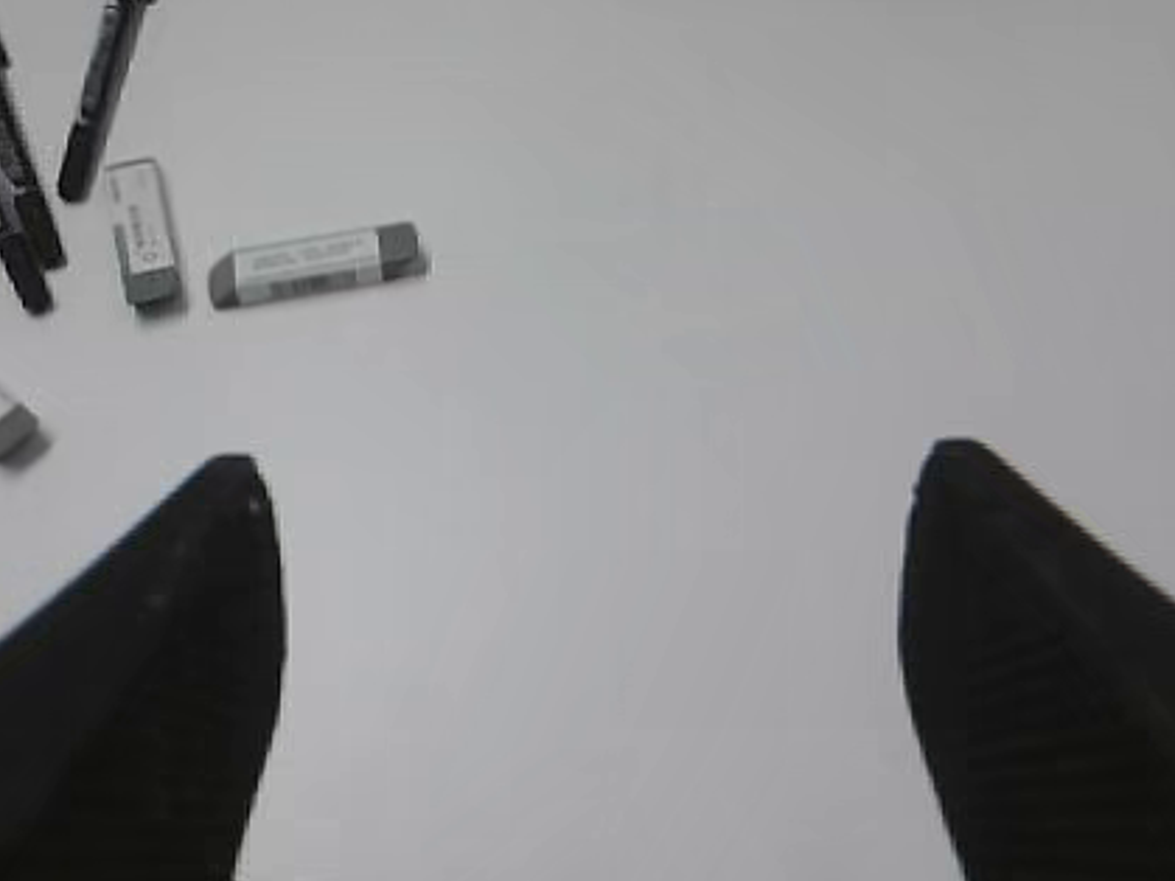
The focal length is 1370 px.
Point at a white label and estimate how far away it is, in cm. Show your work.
Position in the image: (337, 262)
Edges: (237, 279), (380, 255)
Size in the image = sqrt((380 - 237)^2 + (279 - 255)^2) = 145 px
Physical size ≈ 4.2 cm
Depth = focal length * physical size / size in the image = 1370 * 4.2 / 145 = 39.7 cm
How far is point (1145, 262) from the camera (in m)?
0.430
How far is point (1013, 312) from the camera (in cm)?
41.6
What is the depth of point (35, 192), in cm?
42.8
